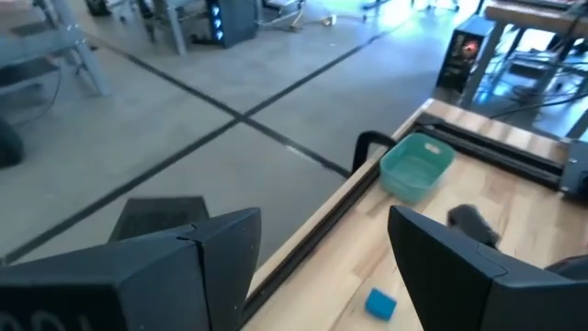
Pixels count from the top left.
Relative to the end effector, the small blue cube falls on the right.
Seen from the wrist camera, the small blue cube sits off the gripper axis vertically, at twenty-seven centimetres down.
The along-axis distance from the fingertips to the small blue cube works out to twenty-four centimetres.
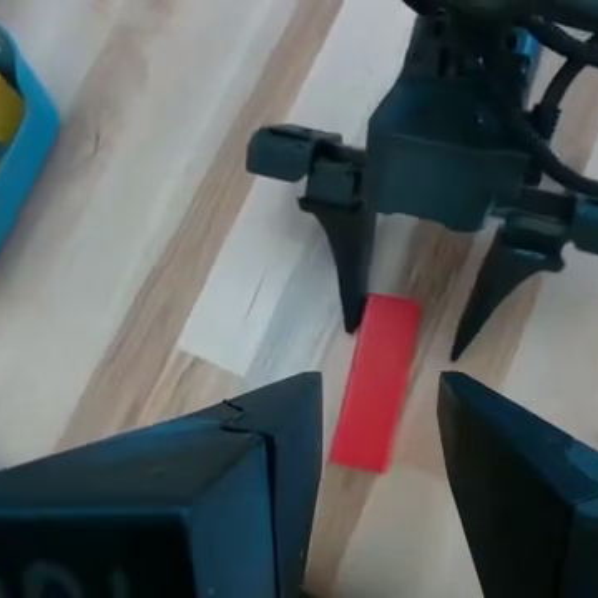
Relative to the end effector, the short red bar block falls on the right.
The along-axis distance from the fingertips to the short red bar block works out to seventeen centimetres.
